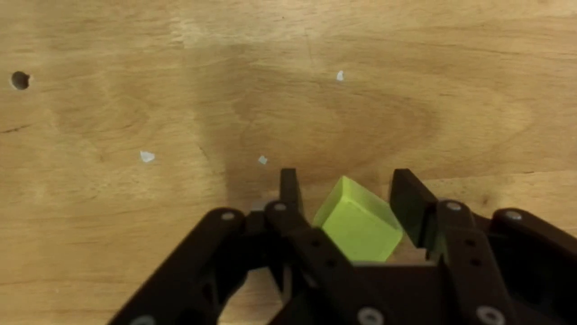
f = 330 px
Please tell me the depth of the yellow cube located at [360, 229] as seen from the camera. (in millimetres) 149 millimetres from the camera.
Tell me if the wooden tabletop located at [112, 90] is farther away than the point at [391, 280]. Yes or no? Yes
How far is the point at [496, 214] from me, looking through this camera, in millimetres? It's roughly 121 millimetres from the lens.
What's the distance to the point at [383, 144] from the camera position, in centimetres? It's roughly 17.1 centimetres from the lens.
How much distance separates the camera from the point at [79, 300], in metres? I'd estimate 0.193 metres.
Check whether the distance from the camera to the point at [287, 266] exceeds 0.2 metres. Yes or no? No
